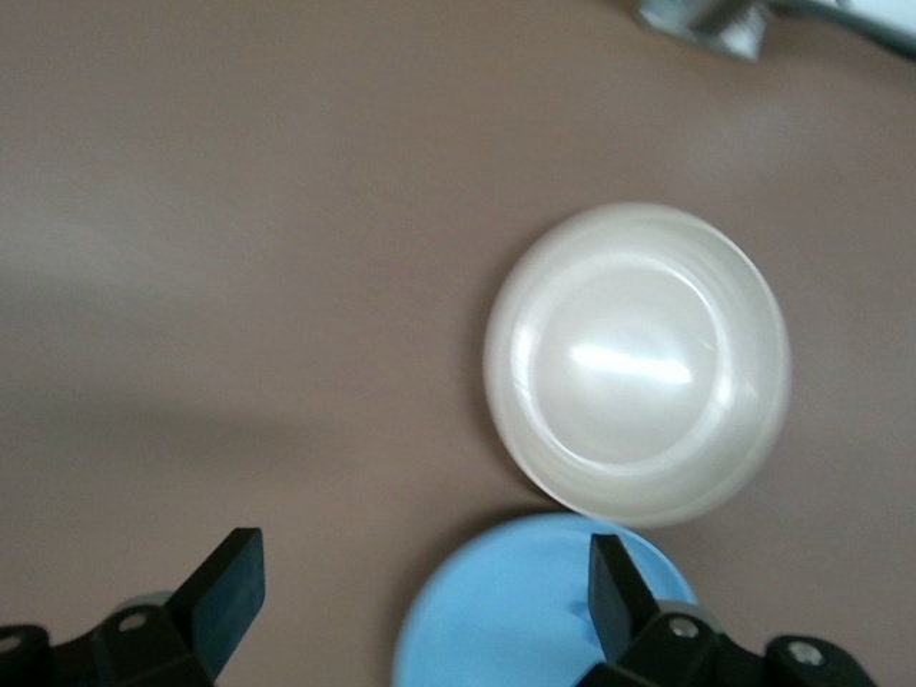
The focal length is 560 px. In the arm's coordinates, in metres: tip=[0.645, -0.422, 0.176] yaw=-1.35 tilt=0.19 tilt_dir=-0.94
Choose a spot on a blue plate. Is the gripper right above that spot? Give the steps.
Blue plate: pixel (501, 619)
Spot straight below the gripper: (396, 448)
Offset right in the image ≈ 0.063 m
Offset up in the image ≈ -0.113 m
Image right, in the arm's axes = (cos(yaw), sin(yaw)) = (cos(-1.35), sin(-1.35)) = (0.219, -0.976)
Image up, in the arm's axes = (-sin(yaw), cos(yaw)) = (0.976, 0.219)
Move = offset right × image right + offset up × image up = 0.063 × (0.219, -0.976) + (-0.113) × (0.976, 0.219) = (-0.096, -0.086) m
Goal = tip + move = (0.645, -0.422) + (-0.096, -0.086) = (0.549, -0.508) m
Length of the move = √((-0.096)² + (-0.086)²) = 0.129 m
Lined up (within 0.02 m)? 0.129 ≥ 0.02, so no
